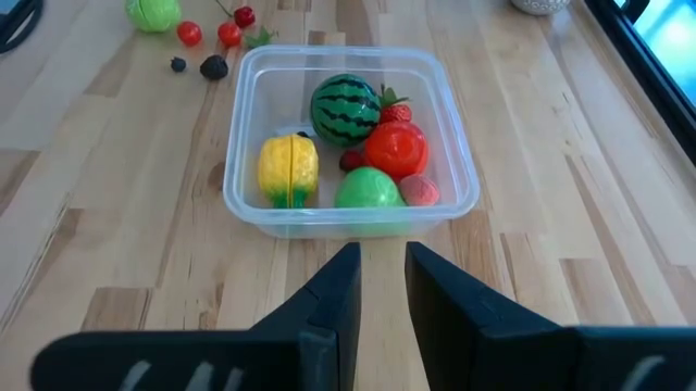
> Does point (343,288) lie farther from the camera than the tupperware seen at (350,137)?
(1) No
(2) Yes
(1)
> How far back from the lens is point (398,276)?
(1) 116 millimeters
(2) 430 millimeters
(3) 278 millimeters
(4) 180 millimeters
(3)
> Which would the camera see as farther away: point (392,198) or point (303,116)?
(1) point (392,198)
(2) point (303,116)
(2)
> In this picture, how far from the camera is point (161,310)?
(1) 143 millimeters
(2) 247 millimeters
(2)
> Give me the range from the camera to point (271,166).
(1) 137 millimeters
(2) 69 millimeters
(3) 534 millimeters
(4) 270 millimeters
(4)
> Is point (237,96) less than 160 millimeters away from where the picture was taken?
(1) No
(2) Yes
(1)
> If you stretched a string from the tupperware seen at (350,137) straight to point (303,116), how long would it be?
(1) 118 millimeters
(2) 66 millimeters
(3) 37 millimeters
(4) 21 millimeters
(2)
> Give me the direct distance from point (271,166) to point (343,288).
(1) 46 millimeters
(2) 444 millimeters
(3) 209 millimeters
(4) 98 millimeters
(3)
